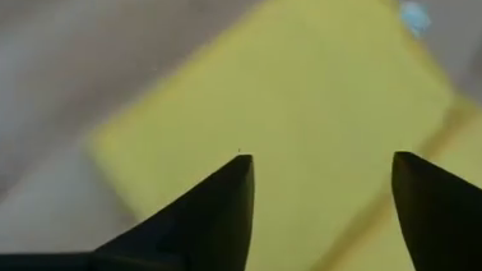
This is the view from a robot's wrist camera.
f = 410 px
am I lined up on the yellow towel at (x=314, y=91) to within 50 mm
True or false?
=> true
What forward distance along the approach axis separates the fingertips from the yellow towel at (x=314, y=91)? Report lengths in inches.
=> 4.7
